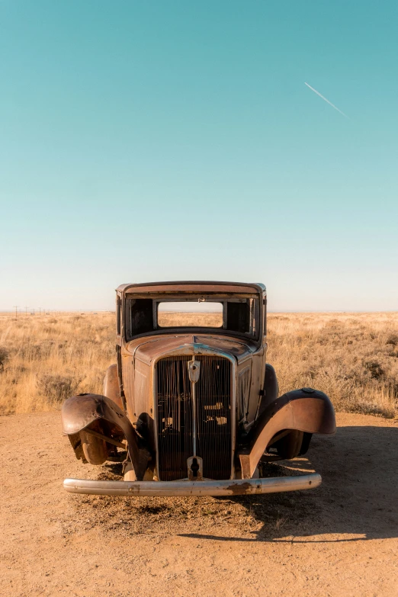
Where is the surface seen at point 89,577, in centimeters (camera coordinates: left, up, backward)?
(85, -216, -377)

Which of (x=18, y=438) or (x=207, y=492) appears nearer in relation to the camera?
(x=207, y=492)

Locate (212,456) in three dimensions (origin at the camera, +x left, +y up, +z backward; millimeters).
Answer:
(-129, -1522, -4699)

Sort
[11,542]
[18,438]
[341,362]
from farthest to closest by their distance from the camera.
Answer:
[341,362], [18,438], [11,542]

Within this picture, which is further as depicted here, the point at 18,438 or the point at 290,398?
the point at 18,438

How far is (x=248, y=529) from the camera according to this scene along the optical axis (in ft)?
15.1

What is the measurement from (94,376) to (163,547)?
8423 millimetres

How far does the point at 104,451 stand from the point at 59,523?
2.57 feet

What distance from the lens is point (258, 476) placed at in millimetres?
4781

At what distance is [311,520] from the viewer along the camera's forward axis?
483 centimetres

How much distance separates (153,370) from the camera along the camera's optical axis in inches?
185

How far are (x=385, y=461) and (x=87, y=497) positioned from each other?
4077 millimetres

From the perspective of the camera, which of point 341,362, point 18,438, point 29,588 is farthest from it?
point 341,362

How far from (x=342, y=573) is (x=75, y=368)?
1103 cm

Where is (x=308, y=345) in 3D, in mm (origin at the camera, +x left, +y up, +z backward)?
(-4263, -1842, -18984)

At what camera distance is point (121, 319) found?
6199 millimetres

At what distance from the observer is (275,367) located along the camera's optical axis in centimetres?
1262

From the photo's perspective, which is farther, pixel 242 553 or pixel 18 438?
pixel 18 438

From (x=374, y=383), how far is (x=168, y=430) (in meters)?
7.85

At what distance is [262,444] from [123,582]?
5.47 ft

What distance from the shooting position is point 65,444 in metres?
7.54

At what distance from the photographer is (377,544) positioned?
436 cm

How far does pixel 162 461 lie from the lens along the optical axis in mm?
4719
